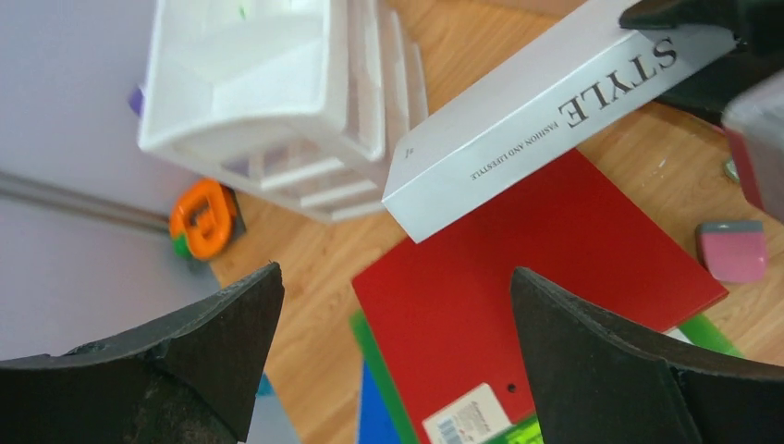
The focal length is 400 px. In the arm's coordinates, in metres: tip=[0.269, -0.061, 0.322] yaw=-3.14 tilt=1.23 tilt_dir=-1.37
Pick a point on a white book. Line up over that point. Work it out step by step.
White book: pixel (594, 68)
Going straight down, the gripper lands at: (535, 317)
Offset right in the picture: about 0.077 m
Offset up in the picture: about 0.128 m
Picture right, in the arm's axes = (cos(yaw), sin(yaw)) = (cos(-3.14), sin(-3.14)) = (-1.000, -0.002)
Picture up, in the arm's axes = (-sin(yaw), cos(yaw)) = (0.002, -1.000)
Move = offset right * picture right + offset up * picture up = 0.077 * (-1.000, -0.002) + 0.128 * (0.002, -1.000) = (-0.077, -0.128) m
Goal = tip + move = (0.269, -0.061) + (-0.077, -0.128) = (0.192, -0.189) m
Distance to move = sqrt((-0.077)^2 + (-0.128)^2) = 0.149 m
Lined up before the move (within 0.02 m)? 0.149 >= 0.02, so no
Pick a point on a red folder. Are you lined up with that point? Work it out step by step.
Red folder: pixel (562, 226)
Going straight down, the gripper lands at: (535, 317)
Offset right in the picture: about 0.032 m
Offset up in the picture: about 0.091 m
Picture right, in the arm's axes = (cos(yaw), sin(yaw)) = (cos(-3.14), sin(-3.14)) = (-1.000, -0.002)
Picture up, in the arm's axes = (-sin(yaw), cos(yaw)) = (0.002, -1.000)
Move = offset right * picture right + offset up * picture up = 0.032 * (-1.000, -0.002) + 0.091 * (0.002, -1.000) = (-0.032, -0.091) m
Goal = tip + move = (0.269, -0.061) + (-0.032, -0.091) = (0.237, -0.152) m
Distance to move = sqrt((-0.032)^2 + (-0.091)^2) = 0.096 m
Lined up (within 0.02 m)? 0.096 >= 0.02, so no
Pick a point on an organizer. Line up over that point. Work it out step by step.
Organizer: pixel (268, 115)
Going straight down, the gripper lands at: (535, 317)
Offset right in the picture: about -0.132 m
Offset up in the picture: about 0.130 m
Picture right, in the arm's axes = (cos(yaw), sin(yaw)) = (cos(-3.14), sin(-3.14)) = (-1.000, -0.002)
Picture up, in the arm's axes = (-sin(yaw), cos(yaw)) = (0.002, -1.000)
Move = offset right * picture right + offset up * picture up = -0.132 * (-1.000, -0.002) + 0.130 * (0.002, -1.000) = (0.132, -0.130) m
Goal = tip + move = (0.269, -0.061) + (0.132, -0.130) = (0.401, -0.191) m
Distance to move = sqrt(0.132^2 + (-0.130)^2) = 0.185 m
Lined up before the move (within 0.02 m)? 0.185 >= 0.02, so no
